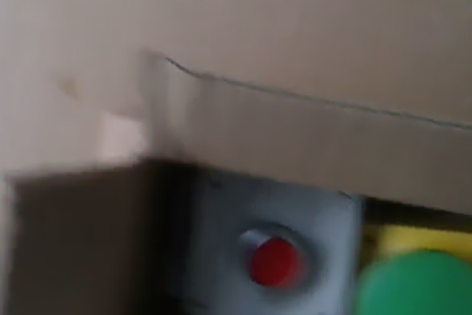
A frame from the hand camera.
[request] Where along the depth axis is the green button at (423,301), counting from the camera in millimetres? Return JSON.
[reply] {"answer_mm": 309}
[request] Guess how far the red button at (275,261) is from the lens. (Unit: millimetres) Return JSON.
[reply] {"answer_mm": 301}
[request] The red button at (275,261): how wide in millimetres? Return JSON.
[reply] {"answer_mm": 22}
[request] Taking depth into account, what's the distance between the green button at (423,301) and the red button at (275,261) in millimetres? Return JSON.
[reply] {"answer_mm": 67}
